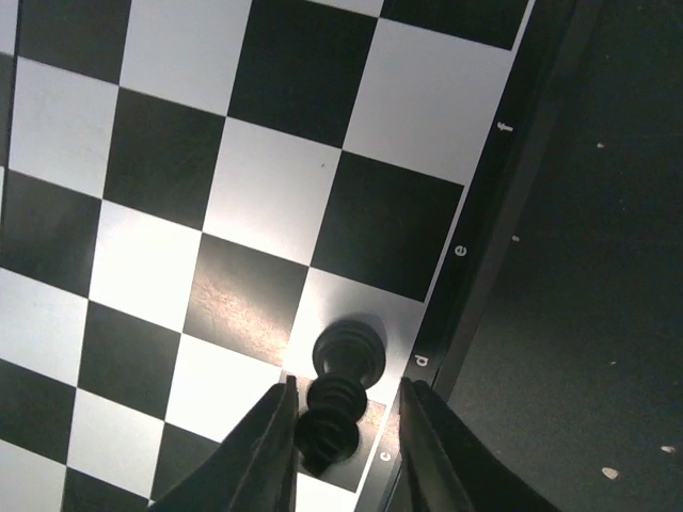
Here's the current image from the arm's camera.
Estimate the camera's range to the spot at pixel (89, 378). (in cm)
Roughly 13.2 cm.
Estimate the camera's range to the spot at pixel (120, 392). (in cm)
Roughly 13.1 cm.
Estimate the camera's range to the spot at pixel (192, 386). (in cm)
Roughly 12.6 cm.
Estimate the camera's range to the spot at pixel (622, 58). (in cm)
Roughly 10.4 cm.
